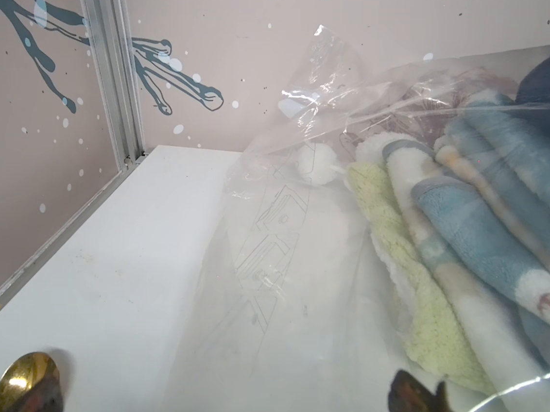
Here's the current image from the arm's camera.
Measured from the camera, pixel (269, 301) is 11 inches away.
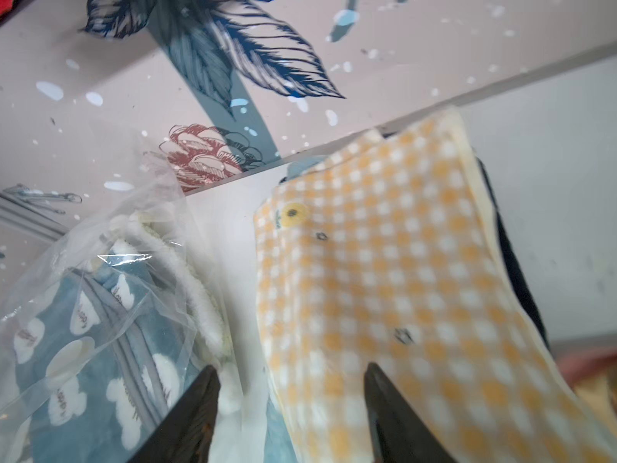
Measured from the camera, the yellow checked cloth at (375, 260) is 10 inches away.
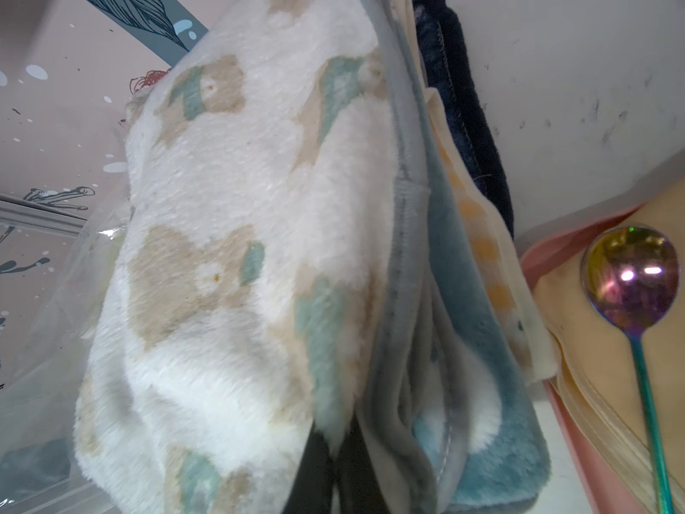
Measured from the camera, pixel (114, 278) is 7 inches away.
